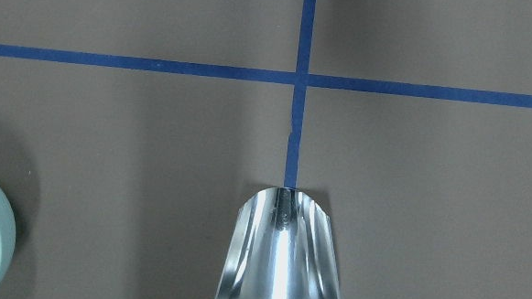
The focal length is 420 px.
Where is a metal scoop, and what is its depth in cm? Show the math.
Location: (279, 268)
Endpoints: (229, 248), (332, 248)
Span in pixels = 332 - 229 = 103 px
Physical span ≈ 8.1 cm
Distance from the camera = focal length × physical span / span in pixels = 420 × 8.1 / 103 = 33.0 cm
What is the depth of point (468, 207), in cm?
33.6
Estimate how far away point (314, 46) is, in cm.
34.3
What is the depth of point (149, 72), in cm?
35.4
